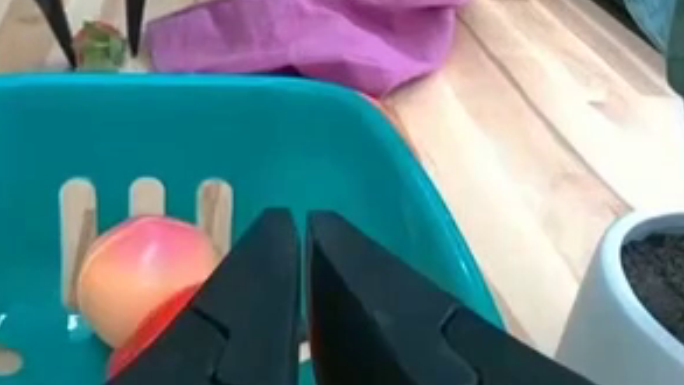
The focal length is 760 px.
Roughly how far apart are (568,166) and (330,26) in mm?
170

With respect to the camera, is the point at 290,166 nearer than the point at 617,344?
No

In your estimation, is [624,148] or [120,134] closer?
[120,134]

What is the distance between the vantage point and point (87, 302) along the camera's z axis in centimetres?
25.9

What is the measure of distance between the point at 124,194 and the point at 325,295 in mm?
219

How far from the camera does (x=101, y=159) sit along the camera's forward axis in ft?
0.931

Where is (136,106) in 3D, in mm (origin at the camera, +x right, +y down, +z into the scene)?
(-78, -33, 280)

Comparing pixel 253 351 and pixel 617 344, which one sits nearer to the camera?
pixel 253 351

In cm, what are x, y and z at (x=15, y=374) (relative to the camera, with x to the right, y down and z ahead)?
(-11.7, 6.5, 26.9)

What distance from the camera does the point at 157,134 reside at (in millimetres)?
286

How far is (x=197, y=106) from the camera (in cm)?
28.7

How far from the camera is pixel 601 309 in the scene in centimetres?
24.9

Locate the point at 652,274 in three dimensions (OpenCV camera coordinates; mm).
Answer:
(98, 25, 263)

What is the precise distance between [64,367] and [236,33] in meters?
0.282

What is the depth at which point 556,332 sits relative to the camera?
33.3 centimetres

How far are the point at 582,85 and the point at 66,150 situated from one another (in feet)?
1.231

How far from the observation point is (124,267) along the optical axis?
25.3cm

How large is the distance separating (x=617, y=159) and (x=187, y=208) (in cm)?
27.0

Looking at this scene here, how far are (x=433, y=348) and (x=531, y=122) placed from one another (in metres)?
0.431

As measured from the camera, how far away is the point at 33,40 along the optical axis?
493mm

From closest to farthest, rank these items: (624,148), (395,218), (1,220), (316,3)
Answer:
(395,218), (1,220), (624,148), (316,3)

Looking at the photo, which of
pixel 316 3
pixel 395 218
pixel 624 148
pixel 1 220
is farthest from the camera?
pixel 316 3

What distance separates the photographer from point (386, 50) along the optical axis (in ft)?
1.627
